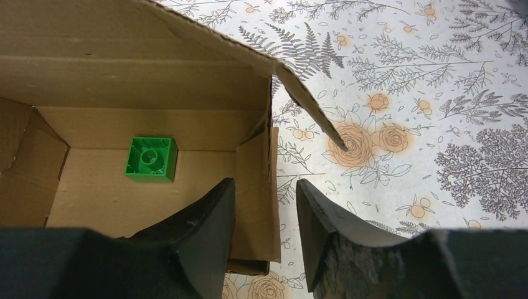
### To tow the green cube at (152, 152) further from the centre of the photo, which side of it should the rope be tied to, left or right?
Left.

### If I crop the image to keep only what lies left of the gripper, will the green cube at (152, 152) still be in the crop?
Yes.

